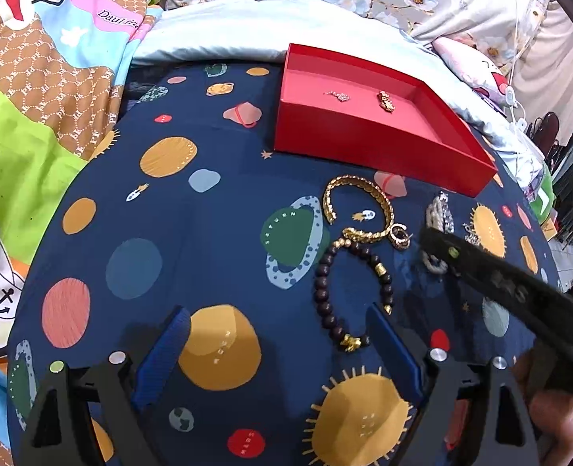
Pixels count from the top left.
Please determine whether the spot at (x=378, y=192) is closer to the camera than the spot at (x=117, y=332). True or false?
False.
How much farther off is the spot at (x=447, y=129) than the spot at (x=423, y=302) in metres?
About 0.123 metres.
Please compute the straight-line distance between the spot at (x=212, y=418) and the spot at (x=378, y=192). Use metres.
About 0.197 metres.
Can you tell how far the spot at (x=212, y=418) is from the camera in metres?
About 0.094 metres.
What is the direct line distance between the spot at (x=447, y=129) and the spot at (x=426, y=373) in metres?
About 0.343 metres.
What depth would a depth sensor at the camera report for the spot at (x=426, y=373) in metres?
About 0.062 metres.
